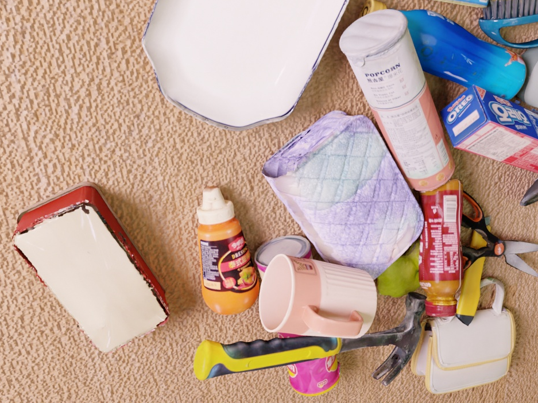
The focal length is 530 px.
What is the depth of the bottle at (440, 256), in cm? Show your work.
Edge pixels: (441, 186), (440, 316)
True size across the line of sight ~ 16.8 cm
Size in pixels = sqrt((441 - 440)**2 + (316 - 186)**2) = 130 px
Distance = focal length * true size / size in pixels = 530 * 16.8 / 130 = 68.5 cm
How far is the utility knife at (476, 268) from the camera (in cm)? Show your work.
Edge pixels: (486, 216), (464, 323)
True size across the line of sight ~ 16.3 cm
Size in pixels = sqrt((486 - 464)**2 + (323 - 216)**2) = 109 px
Distance = focal length * true size / size in pixels = 530 * 16.3 / 109 = 79.3 cm
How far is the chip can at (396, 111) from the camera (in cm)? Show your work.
Edge pixels: (363, 15), (446, 182)
True size across the line of sight ~ 20.9 cm
Size in pixels = sqrt((446 - 363)**2 + (182 - 15)**2) = 186 px
Distance = focal length * true size / size in pixels = 530 * 20.9 / 186 = 59.6 cm
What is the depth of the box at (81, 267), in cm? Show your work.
Edge pixels: (45, 200), (136, 337)
True size across the line of sight ~ 17.1 cm
Size in pixels = sqrt((136 - 45)**2 + (337 - 200)**2) = 164 px
Distance = focal length * true size / size in pixels = 530 * 17.1 / 164 = 55.3 cm
